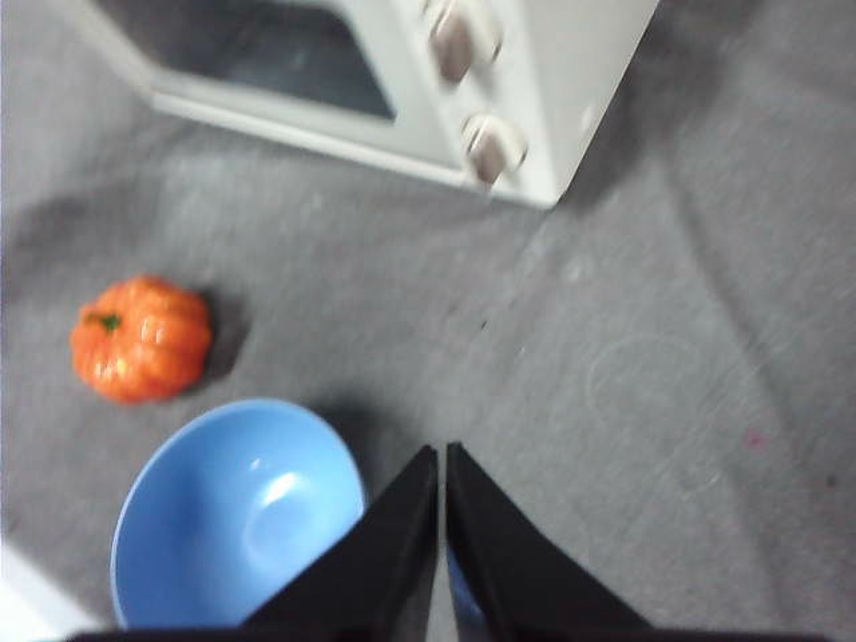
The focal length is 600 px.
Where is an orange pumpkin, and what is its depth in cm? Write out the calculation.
Pixel: (141, 340)
Opposite edges: (72, 349), (209, 328)
Span in the image = √((209 - 72)² + (349 - 328)²) = 139 px
Physical span ≈ 8.5 cm
Depth = focal length × physical span / span in the image = 600 × 8.5 / 139 = 36.7 cm
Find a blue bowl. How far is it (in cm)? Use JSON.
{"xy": [250, 491], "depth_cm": 35.6}
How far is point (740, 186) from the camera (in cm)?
36.1
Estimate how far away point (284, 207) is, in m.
0.447
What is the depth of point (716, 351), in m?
0.324
